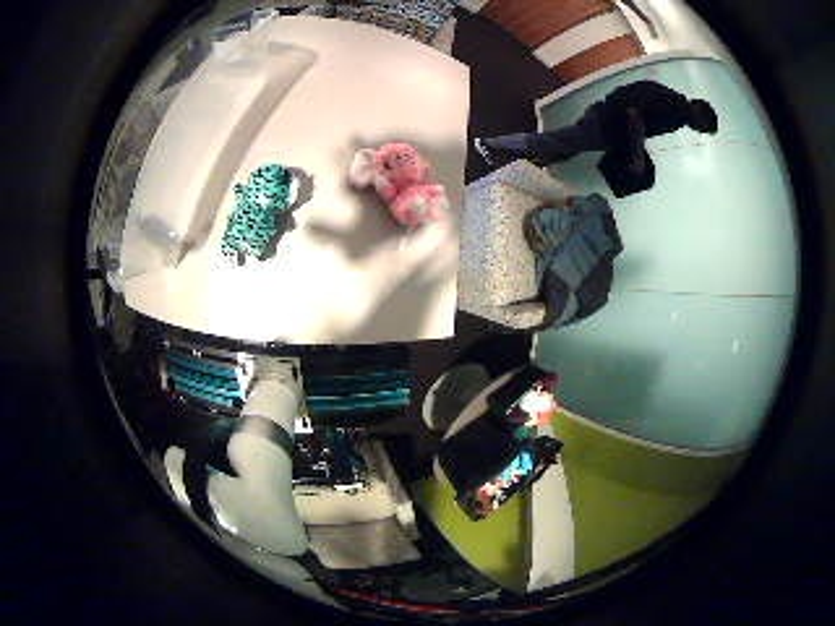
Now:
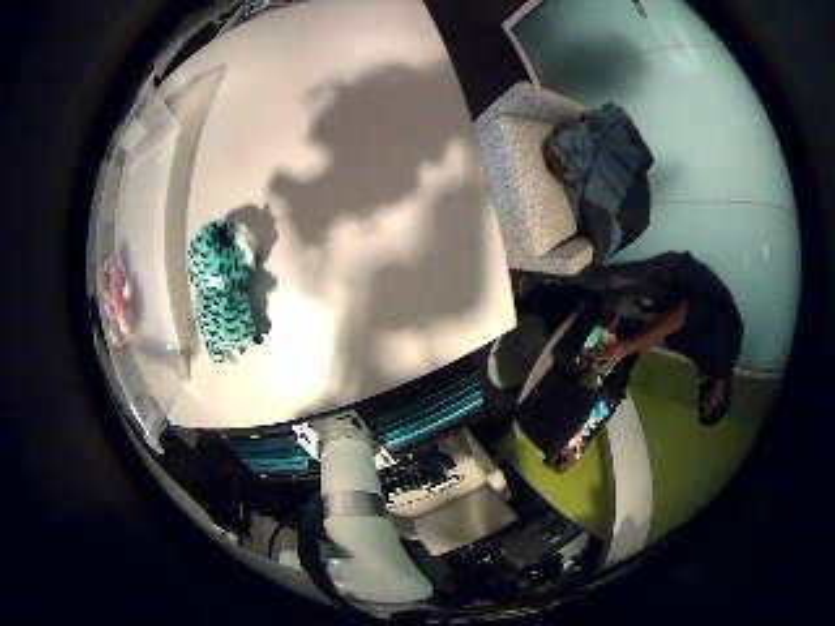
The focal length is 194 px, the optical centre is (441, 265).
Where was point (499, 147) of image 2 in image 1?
[488, 207]
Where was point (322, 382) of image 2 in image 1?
[290, 318]
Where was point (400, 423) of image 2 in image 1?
[330, 392]
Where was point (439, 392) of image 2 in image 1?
[374, 374]
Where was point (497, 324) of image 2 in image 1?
[437, 328]
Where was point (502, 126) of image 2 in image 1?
[495, 191]
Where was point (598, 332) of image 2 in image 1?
[536, 389]
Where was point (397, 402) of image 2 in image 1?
[337, 369]
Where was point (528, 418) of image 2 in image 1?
[449, 454]
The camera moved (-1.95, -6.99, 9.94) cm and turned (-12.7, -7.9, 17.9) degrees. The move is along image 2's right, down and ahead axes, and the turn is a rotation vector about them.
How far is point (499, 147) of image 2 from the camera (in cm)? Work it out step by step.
Match in image 1: (488, 207)
Lens distortion: too large to triangulate
Depth by eye ≈ 76.5 cm
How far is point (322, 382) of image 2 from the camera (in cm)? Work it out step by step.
Match in image 1: (290, 318)
Lens distortion: too large to triangulate
Depth by eye ≈ 21.2 cm
